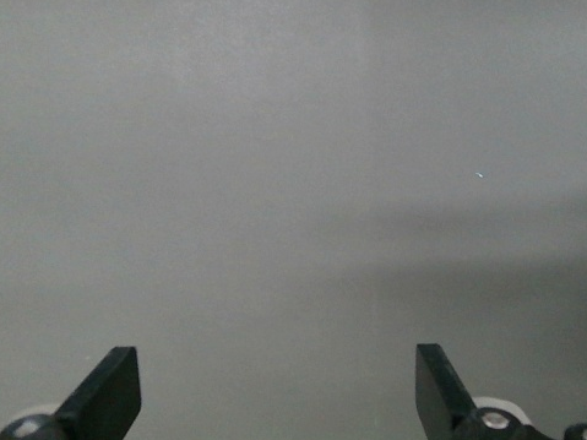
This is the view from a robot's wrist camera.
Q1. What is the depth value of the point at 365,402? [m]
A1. About 0.616 m from the camera.

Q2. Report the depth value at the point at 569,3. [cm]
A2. It's about 48.1 cm away.

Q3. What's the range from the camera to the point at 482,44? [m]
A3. It's roughly 0.500 m from the lens.

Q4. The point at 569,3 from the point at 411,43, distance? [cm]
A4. Around 17.1 cm, point to point.

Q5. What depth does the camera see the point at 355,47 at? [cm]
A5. About 51.3 cm.

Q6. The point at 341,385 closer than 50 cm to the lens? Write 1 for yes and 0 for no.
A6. 0

